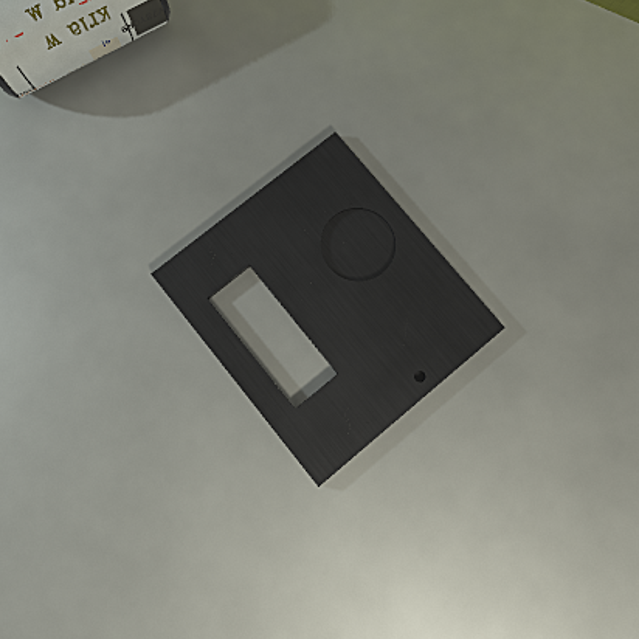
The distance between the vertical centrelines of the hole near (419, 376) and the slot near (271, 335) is 9.9 cm.
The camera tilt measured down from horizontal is 83 degrees.
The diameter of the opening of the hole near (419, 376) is 0.8 cm.
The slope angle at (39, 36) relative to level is 45 degrees.
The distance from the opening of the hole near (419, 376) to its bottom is 0.6 cm.
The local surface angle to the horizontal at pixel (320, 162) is 0 degrees.
